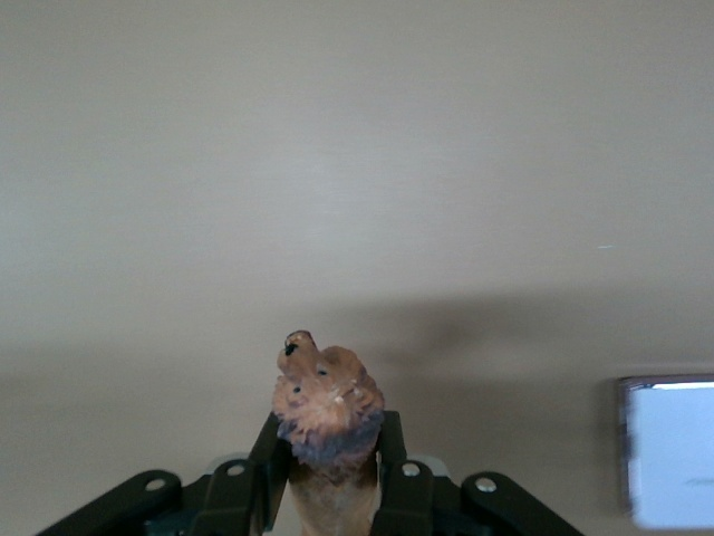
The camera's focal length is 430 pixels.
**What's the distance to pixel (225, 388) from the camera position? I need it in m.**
~0.285 metres

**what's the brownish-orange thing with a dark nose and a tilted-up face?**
an animal figurine, maybe a lion

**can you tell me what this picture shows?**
a black robot gripper is holding a brown animal figurine in front of a plain greyish wall, with part of a dark-framed panel at the right edge.

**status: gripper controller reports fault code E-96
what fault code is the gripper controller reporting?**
E-96

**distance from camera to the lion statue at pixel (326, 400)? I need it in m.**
~0.133 metres

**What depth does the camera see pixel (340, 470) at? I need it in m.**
~0.139 metres

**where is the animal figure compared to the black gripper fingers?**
it's held between the two black gripper fingers.

